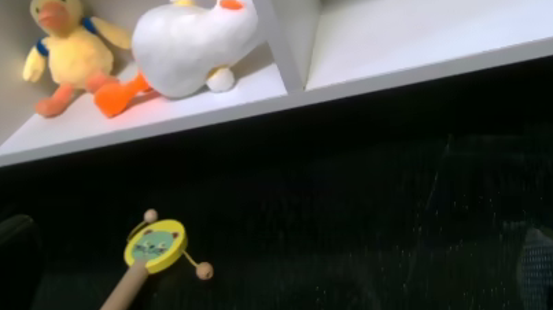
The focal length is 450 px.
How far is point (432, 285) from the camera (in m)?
0.257
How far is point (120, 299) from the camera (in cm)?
31.2
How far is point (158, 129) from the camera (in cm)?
36.0
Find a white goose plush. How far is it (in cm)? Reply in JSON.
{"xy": [192, 40], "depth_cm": 34.4}
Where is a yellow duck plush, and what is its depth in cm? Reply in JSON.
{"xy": [76, 52], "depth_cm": 46.0}
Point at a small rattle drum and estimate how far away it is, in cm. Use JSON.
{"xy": [155, 239], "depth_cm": 36.1}
